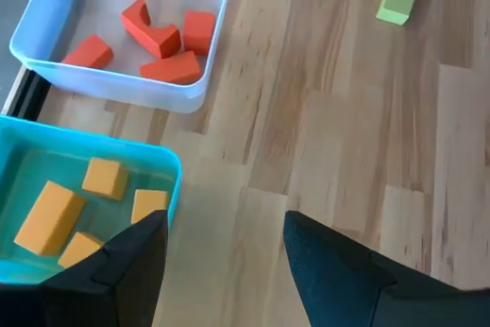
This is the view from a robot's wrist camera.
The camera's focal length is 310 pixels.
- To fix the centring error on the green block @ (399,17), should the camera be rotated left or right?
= right
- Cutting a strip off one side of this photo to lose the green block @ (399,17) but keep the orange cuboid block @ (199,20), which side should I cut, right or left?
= right
